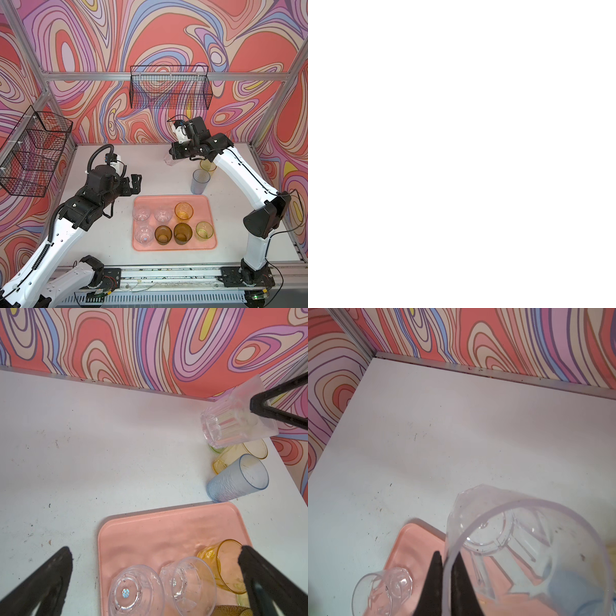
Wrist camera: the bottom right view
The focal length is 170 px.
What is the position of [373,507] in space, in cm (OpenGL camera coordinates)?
(-23.4, -11.1, -43.5)

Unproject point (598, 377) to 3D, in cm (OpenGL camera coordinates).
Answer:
(29.0, 17.1, -40.1)

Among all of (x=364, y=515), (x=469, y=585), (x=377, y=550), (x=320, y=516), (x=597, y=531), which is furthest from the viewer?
(x=320, y=516)

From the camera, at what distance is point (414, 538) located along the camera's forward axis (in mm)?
388

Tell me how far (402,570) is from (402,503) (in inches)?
5.41

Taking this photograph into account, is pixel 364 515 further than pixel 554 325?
Yes

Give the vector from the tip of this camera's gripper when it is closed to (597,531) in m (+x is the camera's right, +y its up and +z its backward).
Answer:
(0.245, -0.064, -0.234)

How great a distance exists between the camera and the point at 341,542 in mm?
428

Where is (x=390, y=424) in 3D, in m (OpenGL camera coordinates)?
(-0.214, 0.104, -0.496)

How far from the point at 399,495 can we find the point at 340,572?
233 millimetres

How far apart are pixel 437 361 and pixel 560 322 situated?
33.2 centimetres

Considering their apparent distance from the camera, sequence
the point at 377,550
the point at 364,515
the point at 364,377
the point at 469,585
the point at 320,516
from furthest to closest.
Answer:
1. the point at 364,377
2. the point at 320,516
3. the point at 364,515
4. the point at 377,550
5. the point at 469,585

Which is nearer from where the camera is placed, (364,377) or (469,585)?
(469,585)

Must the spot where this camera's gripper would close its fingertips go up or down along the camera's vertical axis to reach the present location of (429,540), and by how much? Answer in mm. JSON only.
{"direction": "down", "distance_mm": 113}

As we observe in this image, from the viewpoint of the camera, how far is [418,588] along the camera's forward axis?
0.358 metres

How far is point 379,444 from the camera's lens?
486mm

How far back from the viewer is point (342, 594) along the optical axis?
391mm

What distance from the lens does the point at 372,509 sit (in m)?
0.434

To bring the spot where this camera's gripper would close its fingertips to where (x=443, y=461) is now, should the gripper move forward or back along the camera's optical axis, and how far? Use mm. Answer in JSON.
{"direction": "forward", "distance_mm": 333}

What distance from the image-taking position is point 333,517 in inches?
17.82

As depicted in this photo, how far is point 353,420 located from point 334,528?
0.311 meters

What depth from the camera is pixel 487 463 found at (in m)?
0.404

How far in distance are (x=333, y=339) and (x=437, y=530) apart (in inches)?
25.07

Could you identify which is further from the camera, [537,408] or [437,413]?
[437,413]

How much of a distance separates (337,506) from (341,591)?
198 millimetres

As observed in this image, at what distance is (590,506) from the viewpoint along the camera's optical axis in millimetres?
342

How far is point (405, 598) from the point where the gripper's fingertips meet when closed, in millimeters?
361
